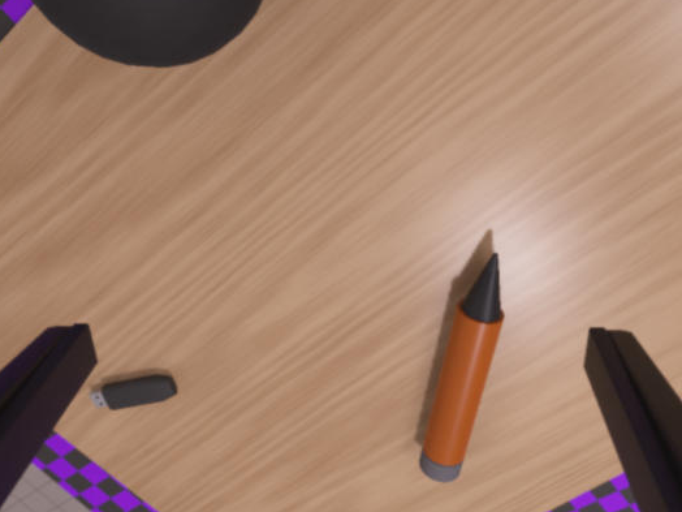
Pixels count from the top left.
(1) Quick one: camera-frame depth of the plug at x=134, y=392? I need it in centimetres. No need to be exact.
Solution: Looks like 28 cm.
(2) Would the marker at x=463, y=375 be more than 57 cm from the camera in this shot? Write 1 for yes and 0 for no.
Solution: 0
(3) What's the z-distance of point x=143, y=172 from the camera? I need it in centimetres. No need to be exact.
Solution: I'd estimate 24 cm.
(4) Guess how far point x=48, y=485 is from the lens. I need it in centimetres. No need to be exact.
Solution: Point x=48, y=485 sits about 137 cm away.
